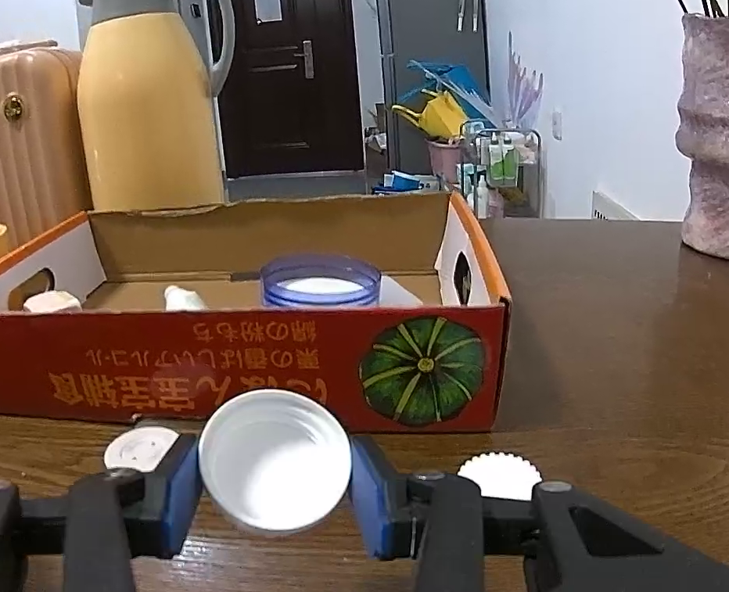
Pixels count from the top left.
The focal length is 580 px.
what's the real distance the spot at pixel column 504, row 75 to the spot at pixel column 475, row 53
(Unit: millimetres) roughly 475 millimetres
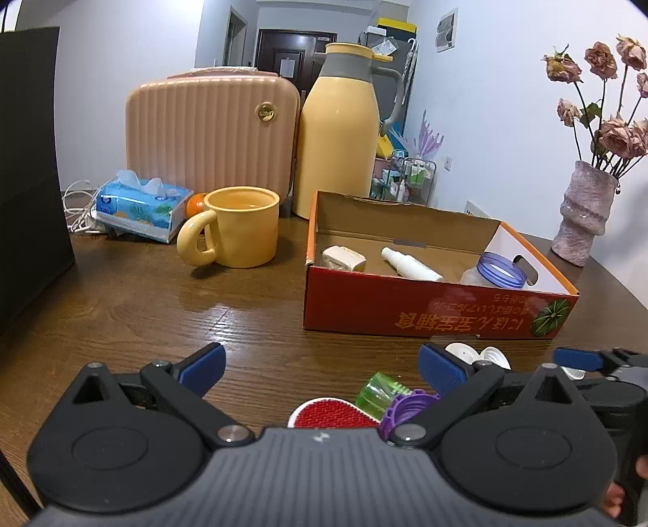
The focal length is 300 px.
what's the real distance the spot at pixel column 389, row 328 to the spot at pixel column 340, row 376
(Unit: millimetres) roughly 72 millimetres
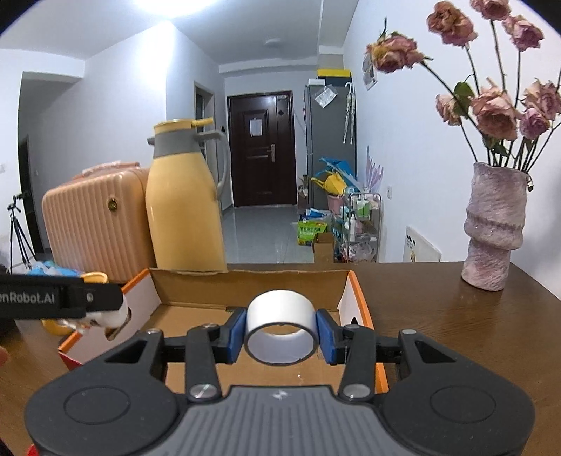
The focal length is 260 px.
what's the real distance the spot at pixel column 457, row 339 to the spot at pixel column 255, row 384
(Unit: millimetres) roughly 283 millimetres
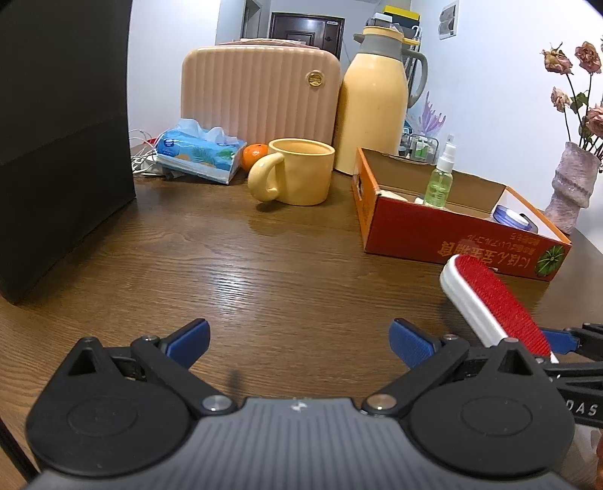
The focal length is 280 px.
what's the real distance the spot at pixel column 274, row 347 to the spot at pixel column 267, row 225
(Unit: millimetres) roughly 176 millimetres
